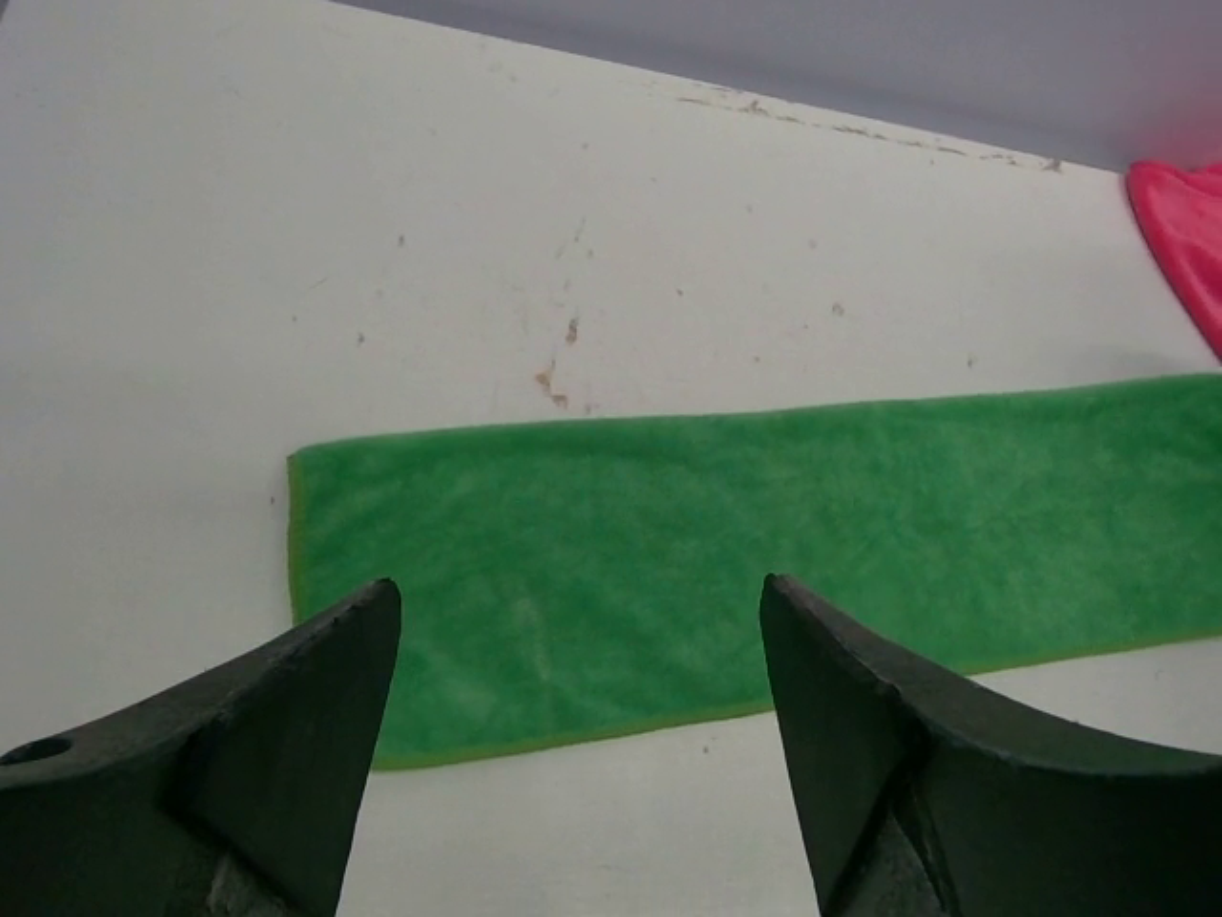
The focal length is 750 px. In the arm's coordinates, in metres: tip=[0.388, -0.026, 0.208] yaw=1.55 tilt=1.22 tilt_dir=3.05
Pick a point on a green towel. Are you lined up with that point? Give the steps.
Green towel: at (579, 564)
Going straight down, the gripper lands at: (510, 679)
Error right in the picture ~ 0.029 m
Error up in the picture ~ 0.052 m
Picture right, in the arm's axes = (cos(yaw), sin(yaw)) = (cos(1.55), sin(1.55)) = (0.021, 1.000)
Picture up, in the arm's axes = (-sin(yaw), cos(yaw)) = (-1.000, 0.021)
Move = error right * picture right + error up * picture up = 0.029 * (0.021, 1.000) + 0.052 * (-1.000, 0.021) = (-0.051, 0.030) m
Goal = tip + move = (0.388, -0.026) + (-0.051, 0.030) = (0.337, 0.004) m
Distance to move = sqrt((-0.051)**2 + 0.030**2) = 0.059 m
Lined up (within 0.02 m)? 0.059 >= 0.02, so no
